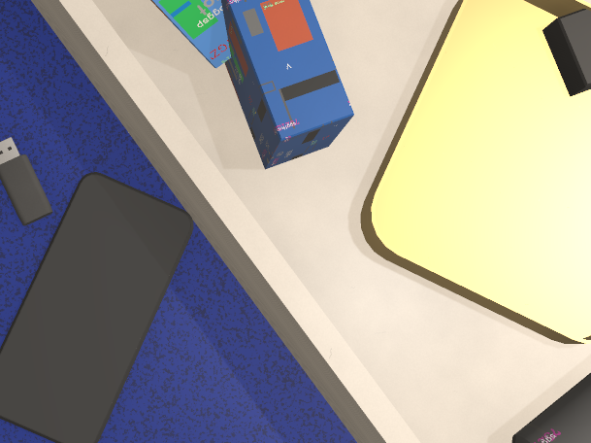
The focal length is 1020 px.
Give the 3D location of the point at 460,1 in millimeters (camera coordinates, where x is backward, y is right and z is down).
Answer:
(-581, 94, -125)

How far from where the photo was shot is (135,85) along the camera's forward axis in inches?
17.96

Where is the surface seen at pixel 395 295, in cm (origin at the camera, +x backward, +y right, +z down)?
(-57.8, 5.6, 4.2)

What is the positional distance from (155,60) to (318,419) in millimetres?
221

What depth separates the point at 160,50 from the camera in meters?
0.578

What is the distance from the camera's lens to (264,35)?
499 millimetres

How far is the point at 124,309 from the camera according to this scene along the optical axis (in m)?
0.554

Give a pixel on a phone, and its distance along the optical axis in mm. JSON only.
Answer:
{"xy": [86, 312], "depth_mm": 552}

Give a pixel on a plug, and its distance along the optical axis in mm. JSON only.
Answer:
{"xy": [20, 183], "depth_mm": 555}

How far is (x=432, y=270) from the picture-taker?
0.550m

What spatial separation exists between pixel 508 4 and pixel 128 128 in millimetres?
235

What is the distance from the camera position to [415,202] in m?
0.583

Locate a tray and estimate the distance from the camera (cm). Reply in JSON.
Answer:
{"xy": [519, 171], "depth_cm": 59.2}

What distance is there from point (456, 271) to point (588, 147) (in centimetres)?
10.8

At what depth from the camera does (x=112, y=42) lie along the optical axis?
1.500ft

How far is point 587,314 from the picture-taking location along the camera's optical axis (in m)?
0.587
